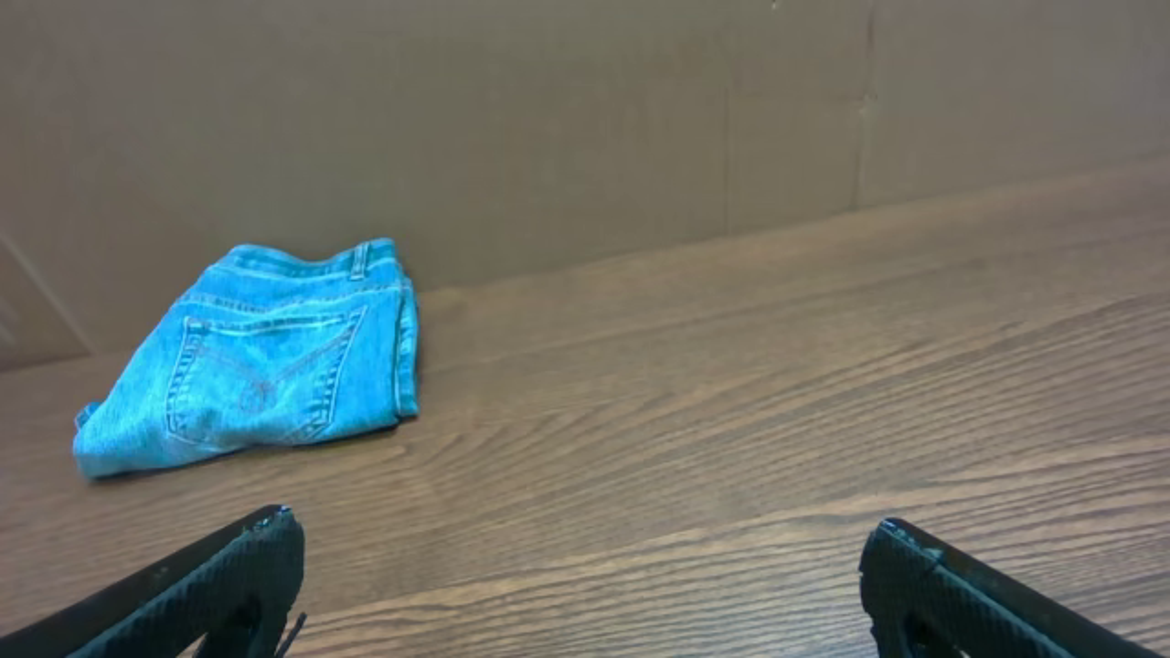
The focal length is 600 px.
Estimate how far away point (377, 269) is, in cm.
52.6
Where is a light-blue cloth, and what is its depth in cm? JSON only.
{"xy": [275, 359], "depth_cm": 45.1}
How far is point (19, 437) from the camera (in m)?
0.479
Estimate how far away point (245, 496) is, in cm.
37.9
